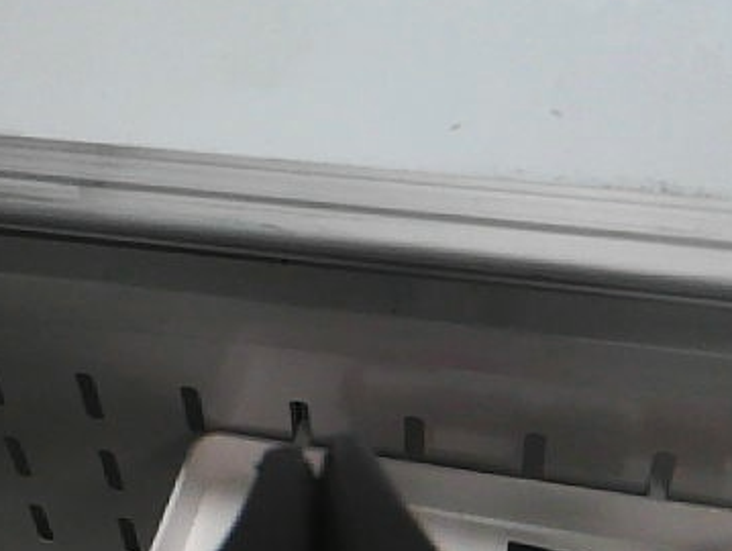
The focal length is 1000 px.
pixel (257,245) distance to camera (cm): 23
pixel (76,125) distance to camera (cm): 24
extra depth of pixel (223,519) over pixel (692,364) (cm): 6
